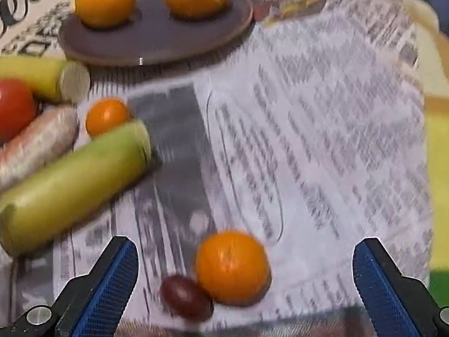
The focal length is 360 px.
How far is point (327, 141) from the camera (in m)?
0.238
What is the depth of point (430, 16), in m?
0.447
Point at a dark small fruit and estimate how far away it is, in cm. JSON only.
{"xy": [181, 292], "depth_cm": 17.1}
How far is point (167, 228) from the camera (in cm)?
20.4
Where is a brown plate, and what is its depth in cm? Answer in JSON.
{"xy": [152, 36], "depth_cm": 32.7}
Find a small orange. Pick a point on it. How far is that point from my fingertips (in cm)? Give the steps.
Where the fingertips would meet: at (246, 253), depth ≈ 12.9 cm
Small orange: at (232, 266), depth ≈ 16.6 cm
Forward = object depth - fingertip depth = 16.6 - 12.9 = 3.7 cm
Right of the fingertips ≈ -0.6 cm
Down from the fingertips ≈ 1.7 cm
Total distance = sqrt(forward^2 + right^2 + down^2) = sqrt(3.7^2 + (-0.6)^2 + 1.7^2) = 4.1 cm
